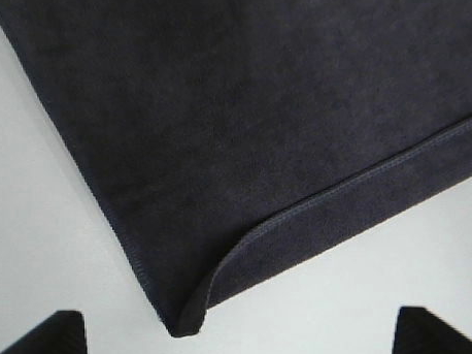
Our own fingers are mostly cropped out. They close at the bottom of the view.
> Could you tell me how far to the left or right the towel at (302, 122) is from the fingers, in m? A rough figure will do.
0.04 metres to the right
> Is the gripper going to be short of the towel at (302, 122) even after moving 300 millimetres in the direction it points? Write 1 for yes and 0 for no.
0
